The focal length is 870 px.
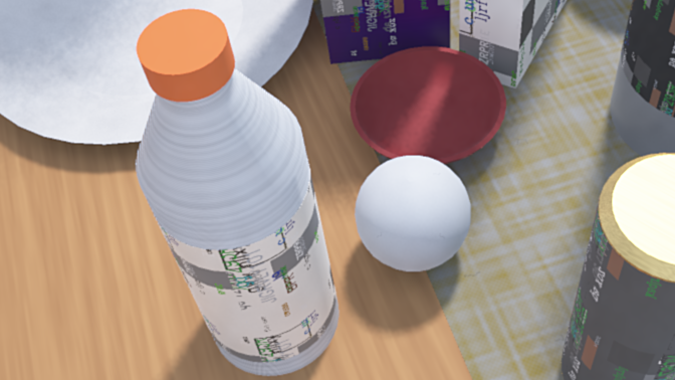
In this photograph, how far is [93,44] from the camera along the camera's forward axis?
1.832 ft

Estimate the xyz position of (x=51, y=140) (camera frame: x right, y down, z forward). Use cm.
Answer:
(-17.0, -3.0, 52.0)

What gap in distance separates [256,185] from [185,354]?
15.3 cm

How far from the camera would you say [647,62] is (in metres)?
0.424

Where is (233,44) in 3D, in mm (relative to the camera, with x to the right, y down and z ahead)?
(-65, -91, 544)

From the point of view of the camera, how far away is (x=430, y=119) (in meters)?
0.494

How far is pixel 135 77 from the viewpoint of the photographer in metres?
0.537

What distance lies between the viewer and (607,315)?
32.0 cm

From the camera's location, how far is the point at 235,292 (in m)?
0.351

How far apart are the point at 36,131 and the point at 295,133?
0.239m

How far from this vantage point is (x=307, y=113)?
512mm

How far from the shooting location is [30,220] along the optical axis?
486mm

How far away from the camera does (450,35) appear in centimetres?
51.6

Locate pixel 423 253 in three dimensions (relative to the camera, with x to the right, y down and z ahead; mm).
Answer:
(40, 30, 407)

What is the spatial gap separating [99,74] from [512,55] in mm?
252
